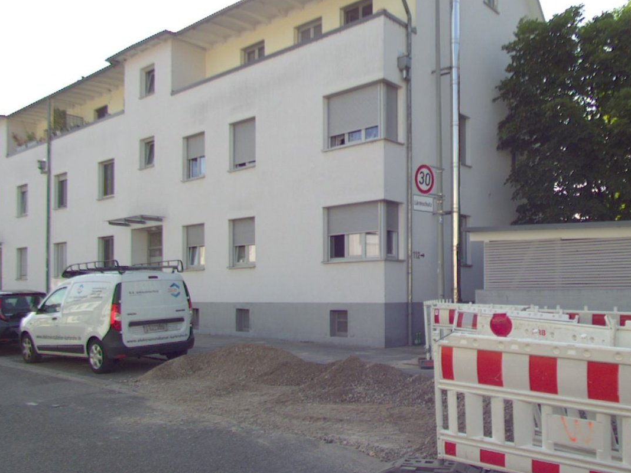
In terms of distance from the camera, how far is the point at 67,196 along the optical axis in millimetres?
25094

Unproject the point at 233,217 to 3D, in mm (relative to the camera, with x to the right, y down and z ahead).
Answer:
(-2287, -521, 17382)

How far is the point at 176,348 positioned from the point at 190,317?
0.76 metres

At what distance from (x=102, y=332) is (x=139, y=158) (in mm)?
11743

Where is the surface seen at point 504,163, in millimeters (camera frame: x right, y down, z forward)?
(5894, -2225, 17863)

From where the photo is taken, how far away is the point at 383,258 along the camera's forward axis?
13299 millimetres

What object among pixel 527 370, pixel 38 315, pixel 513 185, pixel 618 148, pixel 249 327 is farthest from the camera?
pixel 513 185

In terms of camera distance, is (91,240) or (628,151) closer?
(628,151)

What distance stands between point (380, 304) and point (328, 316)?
1.69 m

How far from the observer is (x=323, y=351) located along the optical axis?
1300 centimetres

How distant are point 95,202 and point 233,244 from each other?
8.34m

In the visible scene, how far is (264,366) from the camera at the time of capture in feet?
31.4

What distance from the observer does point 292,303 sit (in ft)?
50.5

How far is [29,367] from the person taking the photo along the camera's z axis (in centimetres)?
1220

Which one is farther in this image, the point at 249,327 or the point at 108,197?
the point at 108,197

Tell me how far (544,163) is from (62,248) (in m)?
19.4

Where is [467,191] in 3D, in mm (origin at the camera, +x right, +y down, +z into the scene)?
(4241, -1237, 16136)

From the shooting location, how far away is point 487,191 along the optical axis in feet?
55.7

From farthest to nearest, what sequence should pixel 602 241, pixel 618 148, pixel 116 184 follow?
pixel 116 184, pixel 618 148, pixel 602 241

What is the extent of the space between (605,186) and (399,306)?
696 cm

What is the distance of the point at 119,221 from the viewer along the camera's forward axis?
2130 cm

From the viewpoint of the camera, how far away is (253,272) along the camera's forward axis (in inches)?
655

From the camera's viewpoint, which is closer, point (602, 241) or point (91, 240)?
point (602, 241)
